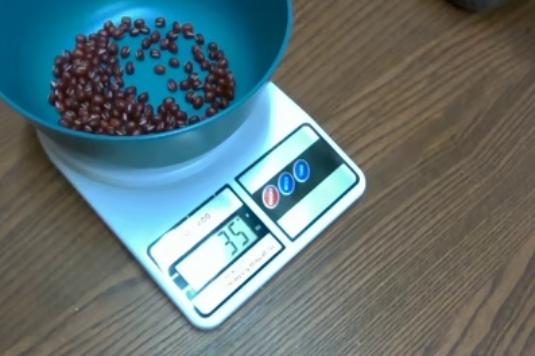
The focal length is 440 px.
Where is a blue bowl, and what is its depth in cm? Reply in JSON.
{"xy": [23, 23], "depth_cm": 25.3}
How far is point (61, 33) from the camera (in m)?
0.277
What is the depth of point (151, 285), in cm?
27.8
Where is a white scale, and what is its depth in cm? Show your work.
Pixel: (214, 217)
Endpoints: (119, 238), (285, 95)
Size in pixels = sqrt((285 - 119)^2 + (238 - 95)^2) = 219 px
Physical size: about 14.9 cm
Distance = focal length * physical size / size in pixels = 440 * 14.9 / 219 = 29.9 cm
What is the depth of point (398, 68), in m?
0.351
